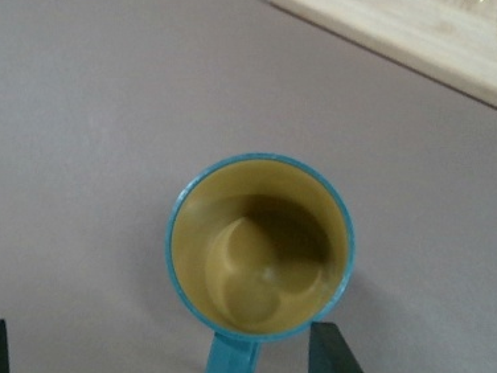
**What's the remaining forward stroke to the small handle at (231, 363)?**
5.2cm

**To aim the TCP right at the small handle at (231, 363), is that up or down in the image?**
down

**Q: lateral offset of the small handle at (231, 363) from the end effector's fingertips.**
2.8cm right

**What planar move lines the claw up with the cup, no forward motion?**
5.4cm right and 0.3cm up

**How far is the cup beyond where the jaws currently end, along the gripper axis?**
15.3cm

